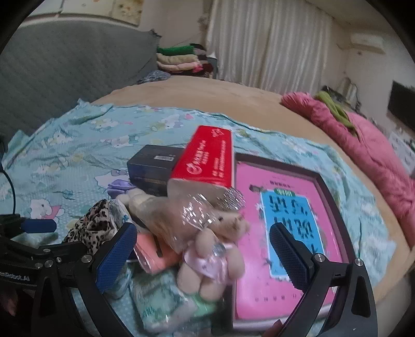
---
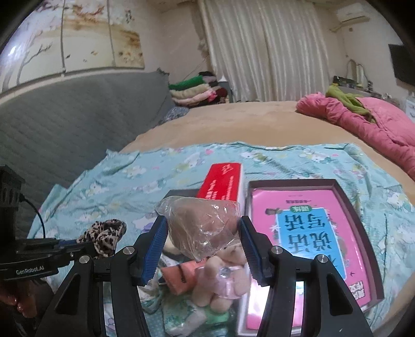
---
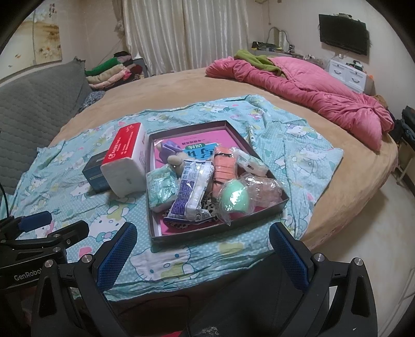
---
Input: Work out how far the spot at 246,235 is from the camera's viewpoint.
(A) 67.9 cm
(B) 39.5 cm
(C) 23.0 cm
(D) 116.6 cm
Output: C
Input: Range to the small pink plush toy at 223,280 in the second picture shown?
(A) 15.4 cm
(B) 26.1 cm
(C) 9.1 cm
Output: A
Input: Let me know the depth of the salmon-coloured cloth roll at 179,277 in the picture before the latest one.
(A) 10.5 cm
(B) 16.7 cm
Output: B
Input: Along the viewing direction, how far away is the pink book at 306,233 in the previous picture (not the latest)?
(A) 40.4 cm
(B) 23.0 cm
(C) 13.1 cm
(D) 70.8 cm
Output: B
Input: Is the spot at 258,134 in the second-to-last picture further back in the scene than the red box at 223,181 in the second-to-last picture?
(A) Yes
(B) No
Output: A
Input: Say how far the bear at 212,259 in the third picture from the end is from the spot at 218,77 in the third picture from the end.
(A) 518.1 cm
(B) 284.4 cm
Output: B
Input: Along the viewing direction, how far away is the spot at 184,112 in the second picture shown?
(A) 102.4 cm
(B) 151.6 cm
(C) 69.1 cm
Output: B
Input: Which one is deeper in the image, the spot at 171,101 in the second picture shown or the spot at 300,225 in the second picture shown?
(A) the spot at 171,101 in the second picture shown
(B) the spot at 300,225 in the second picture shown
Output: A
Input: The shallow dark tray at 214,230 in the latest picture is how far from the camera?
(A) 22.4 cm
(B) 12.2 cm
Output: A
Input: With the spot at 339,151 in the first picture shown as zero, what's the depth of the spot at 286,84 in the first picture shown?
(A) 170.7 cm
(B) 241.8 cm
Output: A
